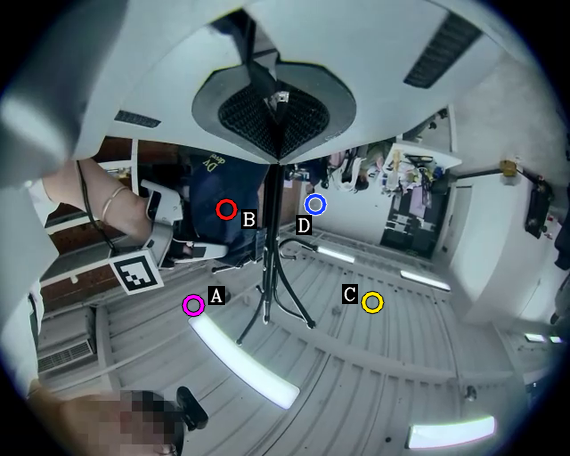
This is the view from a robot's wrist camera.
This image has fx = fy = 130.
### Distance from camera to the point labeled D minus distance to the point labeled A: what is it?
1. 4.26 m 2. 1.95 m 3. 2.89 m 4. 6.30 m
3

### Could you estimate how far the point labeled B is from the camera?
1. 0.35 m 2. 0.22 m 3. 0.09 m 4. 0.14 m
2

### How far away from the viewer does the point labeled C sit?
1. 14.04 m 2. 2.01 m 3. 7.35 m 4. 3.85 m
2

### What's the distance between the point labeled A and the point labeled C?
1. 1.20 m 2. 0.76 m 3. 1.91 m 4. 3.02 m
4

